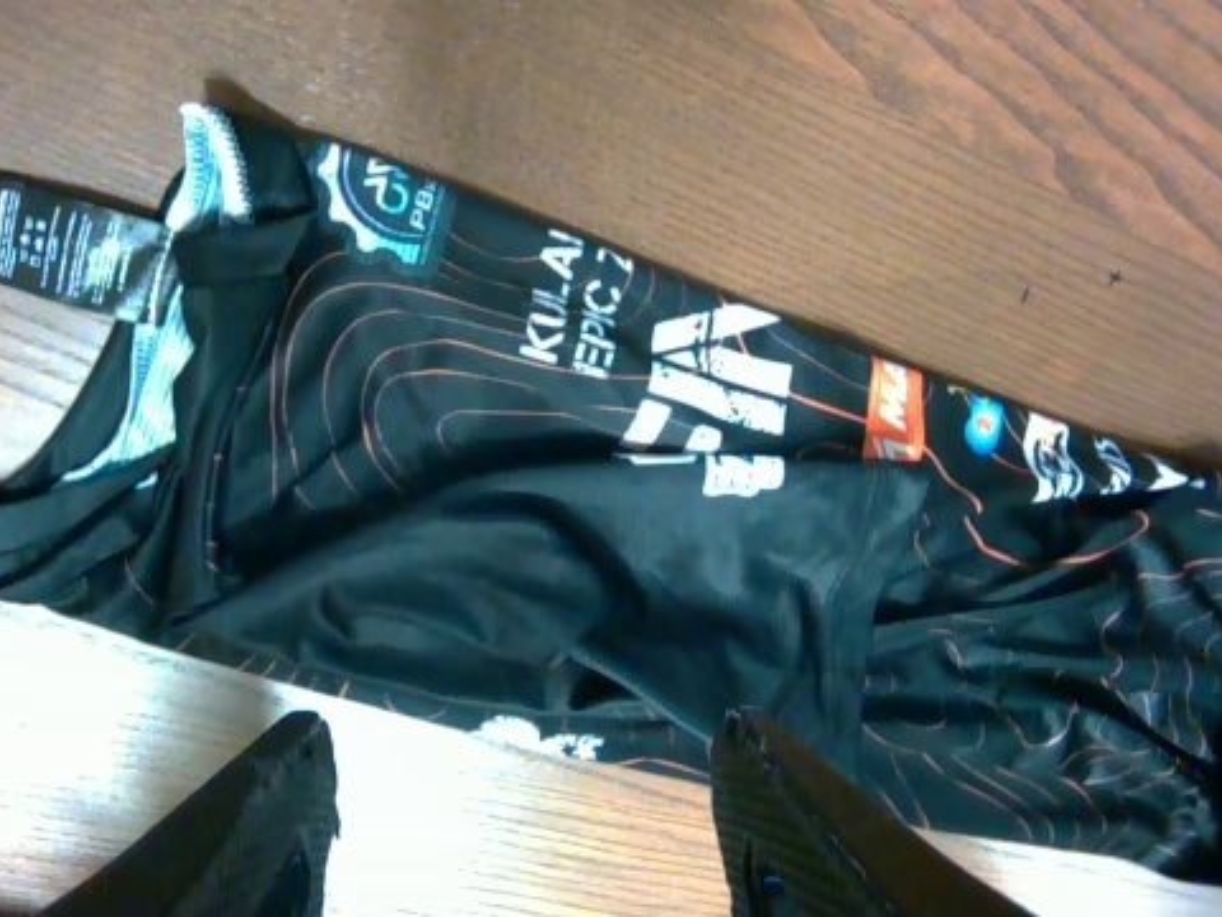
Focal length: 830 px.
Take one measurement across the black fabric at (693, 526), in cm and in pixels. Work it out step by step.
Actual size ~ 18.1 cm
Endpoints: (625, 763), (757, 310)
Size in the image = sqrt((757 - 625)**2 + (763 - 310)**2) = 472 px
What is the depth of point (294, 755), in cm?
8.0
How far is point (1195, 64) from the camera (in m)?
0.289
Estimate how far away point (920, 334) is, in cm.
30.2
